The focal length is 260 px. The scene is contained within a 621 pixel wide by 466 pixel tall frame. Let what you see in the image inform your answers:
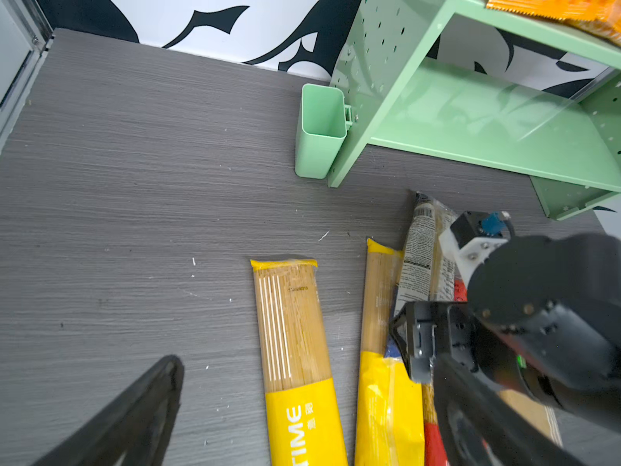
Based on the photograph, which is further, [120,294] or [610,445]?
[610,445]

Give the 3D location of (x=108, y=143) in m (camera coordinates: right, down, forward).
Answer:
(-0.293, -0.122, 0.366)

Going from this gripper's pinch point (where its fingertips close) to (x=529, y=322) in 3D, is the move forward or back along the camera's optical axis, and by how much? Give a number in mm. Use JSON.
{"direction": "forward", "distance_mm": 33}

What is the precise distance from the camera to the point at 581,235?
0.13 metres

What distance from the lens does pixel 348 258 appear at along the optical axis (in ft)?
1.32

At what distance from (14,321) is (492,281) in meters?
0.44

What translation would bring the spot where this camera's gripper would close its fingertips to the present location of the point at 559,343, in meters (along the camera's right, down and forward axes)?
(0.122, 0.002, 0.033)

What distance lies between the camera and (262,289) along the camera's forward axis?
1.072 ft

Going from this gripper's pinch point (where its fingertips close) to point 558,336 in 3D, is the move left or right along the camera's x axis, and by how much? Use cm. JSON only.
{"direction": "right", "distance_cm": 12.0}

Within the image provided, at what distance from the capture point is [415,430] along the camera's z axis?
31.2 centimetres

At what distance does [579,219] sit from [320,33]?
2.211 feet

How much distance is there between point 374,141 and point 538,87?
1.926 ft

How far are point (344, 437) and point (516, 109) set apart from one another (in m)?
0.55

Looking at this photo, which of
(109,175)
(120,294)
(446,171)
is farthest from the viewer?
(446,171)

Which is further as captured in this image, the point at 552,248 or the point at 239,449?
the point at 239,449

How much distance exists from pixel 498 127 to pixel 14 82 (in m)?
0.79

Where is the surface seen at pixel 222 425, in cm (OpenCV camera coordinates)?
(-9.6, 19.4, 28.6)

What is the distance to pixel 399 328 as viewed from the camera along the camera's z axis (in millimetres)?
299

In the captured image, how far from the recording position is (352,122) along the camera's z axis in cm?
35.7

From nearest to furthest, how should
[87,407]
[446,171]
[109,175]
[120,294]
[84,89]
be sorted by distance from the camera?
[87,407]
[120,294]
[109,175]
[84,89]
[446,171]

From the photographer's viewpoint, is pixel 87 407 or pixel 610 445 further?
pixel 610 445

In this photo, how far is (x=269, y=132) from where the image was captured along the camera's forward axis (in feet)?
1.48

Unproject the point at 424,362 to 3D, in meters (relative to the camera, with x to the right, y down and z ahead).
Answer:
(0.103, 0.110, 0.243)

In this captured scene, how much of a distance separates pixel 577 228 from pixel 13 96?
108.6 cm

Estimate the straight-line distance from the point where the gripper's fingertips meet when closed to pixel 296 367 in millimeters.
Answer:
226

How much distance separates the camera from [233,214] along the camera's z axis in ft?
1.24

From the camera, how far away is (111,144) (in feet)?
1.20
